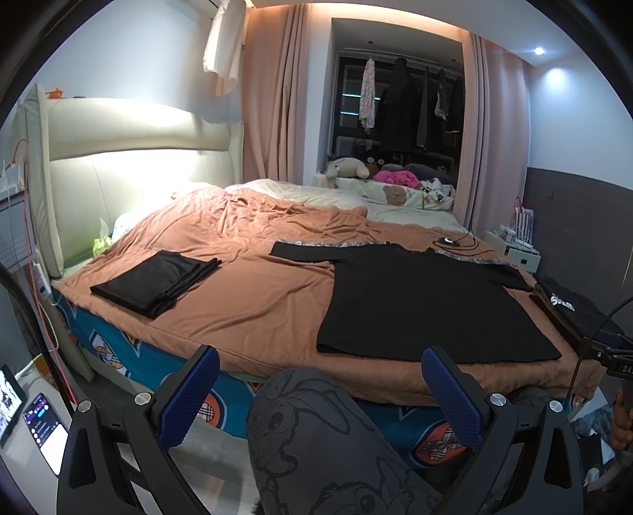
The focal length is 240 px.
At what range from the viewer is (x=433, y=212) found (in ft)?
5.91

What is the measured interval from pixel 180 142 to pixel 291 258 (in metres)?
1.15

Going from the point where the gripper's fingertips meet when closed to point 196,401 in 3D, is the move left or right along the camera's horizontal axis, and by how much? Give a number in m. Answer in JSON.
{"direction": "left", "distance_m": 0.049}

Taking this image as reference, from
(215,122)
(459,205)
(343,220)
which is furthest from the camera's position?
(459,205)

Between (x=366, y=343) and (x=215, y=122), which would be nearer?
(x=366, y=343)

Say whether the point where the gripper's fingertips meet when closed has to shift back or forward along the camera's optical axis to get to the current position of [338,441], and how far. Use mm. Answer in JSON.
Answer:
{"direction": "forward", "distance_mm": 88}

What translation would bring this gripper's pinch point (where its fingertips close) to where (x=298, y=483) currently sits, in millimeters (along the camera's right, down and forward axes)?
(-17, 166, 41)

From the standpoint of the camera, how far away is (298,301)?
1.741 ft

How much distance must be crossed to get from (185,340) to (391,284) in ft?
1.67

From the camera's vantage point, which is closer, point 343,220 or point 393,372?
point 393,372

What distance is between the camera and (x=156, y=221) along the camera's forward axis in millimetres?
762

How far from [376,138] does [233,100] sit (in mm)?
1626

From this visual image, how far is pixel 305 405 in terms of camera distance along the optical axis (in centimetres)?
26.2

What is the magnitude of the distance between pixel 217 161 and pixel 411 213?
5.005 ft

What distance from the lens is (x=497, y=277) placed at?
0.74m

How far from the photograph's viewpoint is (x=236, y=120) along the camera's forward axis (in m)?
1.79

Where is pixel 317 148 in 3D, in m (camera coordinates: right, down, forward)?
(0.002, -1.100, 1.918)

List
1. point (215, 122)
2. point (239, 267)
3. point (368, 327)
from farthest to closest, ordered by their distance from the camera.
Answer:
point (215, 122), point (239, 267), point (368, 327)

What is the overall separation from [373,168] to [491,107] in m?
1.41

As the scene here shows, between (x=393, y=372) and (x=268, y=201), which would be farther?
(x=268, y=201)

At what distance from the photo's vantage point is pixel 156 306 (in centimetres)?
41.3

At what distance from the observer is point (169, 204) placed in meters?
0.87

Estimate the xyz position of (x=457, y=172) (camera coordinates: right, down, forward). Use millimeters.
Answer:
(1444, -1053, 2054)

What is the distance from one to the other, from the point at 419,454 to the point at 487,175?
7.097ft

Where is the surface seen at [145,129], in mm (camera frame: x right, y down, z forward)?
(-892, -756, 863)

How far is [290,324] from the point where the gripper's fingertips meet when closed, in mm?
323

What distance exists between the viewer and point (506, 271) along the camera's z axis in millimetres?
813
